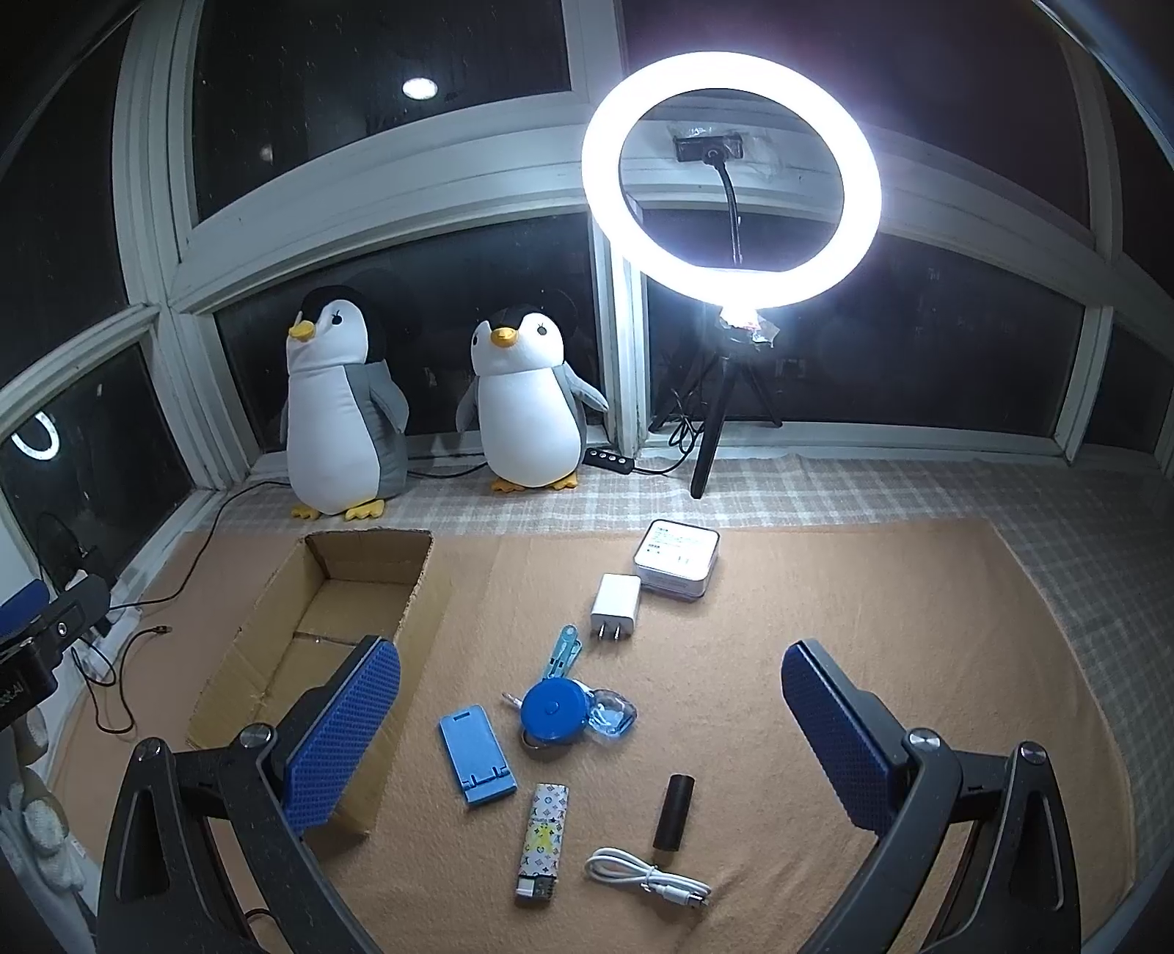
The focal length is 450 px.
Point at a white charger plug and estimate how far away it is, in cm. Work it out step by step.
Position in the image: (617, 601)
Opposite edges: (610, 637), (619, 574)
Size in the image = sqrt((619 - 610)^2 + (637 - 574)^2) = 64 px
Physical size: about 5.5 cm
Depth = focal length * physical size / size in the image = 450 * 5.5 / 64 = 38.7 cm
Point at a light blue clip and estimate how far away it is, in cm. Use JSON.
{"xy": [564, 654], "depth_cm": 33.2}
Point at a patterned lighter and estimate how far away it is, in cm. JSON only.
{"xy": [544, 833], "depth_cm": 22.8}
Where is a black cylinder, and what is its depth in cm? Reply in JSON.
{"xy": [670, 826], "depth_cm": 22.5}
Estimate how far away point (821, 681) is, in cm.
8.4
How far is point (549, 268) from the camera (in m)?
0.49
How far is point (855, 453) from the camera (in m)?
0.56
